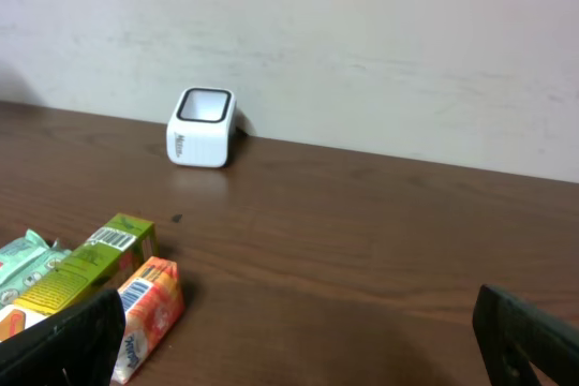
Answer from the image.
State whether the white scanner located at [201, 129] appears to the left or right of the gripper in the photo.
Left.
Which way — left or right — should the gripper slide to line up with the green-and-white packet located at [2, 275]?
Left.
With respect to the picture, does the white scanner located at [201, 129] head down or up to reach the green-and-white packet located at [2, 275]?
Down.
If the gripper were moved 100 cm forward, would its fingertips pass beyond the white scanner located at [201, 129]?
Yes.
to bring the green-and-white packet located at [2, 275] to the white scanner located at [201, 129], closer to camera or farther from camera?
Farther.
